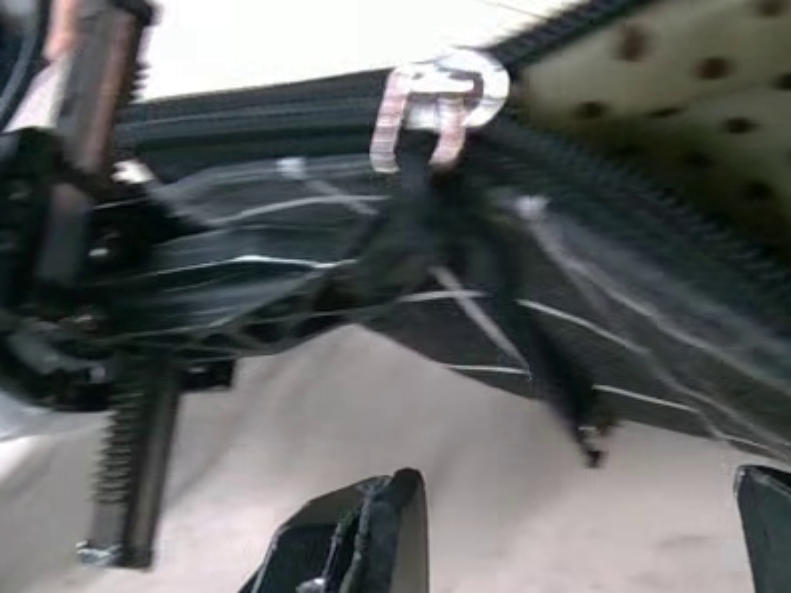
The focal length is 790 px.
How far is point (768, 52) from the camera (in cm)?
7.1
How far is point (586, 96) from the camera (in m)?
0.08
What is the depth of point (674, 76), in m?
0.07
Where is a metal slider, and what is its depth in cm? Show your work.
Location: (446, 96)
Opposite edges: (439, 58), (439, 168)
Size in the image = 168 - 58 = 110 px
Actual size ~ 1.2 cm
Depth = focal length * actual size / size in the image = 790 * 1.2 / 110 = 8.6 cm
